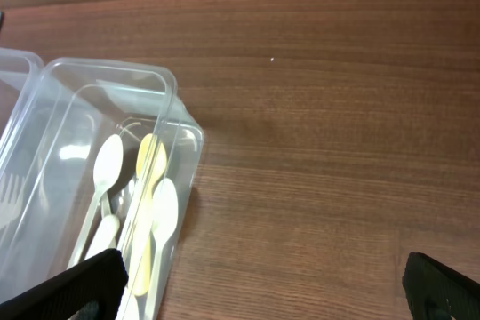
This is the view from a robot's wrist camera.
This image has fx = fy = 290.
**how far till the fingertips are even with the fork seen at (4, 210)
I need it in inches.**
5 inches.

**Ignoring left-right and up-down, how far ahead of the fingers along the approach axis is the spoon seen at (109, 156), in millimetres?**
205 millimetres.

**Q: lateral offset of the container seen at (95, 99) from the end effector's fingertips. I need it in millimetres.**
Left: 175 millimetres.

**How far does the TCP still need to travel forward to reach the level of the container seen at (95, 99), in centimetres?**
22 centimetres.

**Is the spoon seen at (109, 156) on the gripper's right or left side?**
Left.

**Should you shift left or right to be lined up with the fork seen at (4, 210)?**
Left.

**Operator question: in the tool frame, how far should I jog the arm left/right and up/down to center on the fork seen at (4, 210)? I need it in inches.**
Left: 9 inches and down: 3 inches.

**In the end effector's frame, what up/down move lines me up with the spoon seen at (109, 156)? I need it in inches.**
Down: 2 inches.

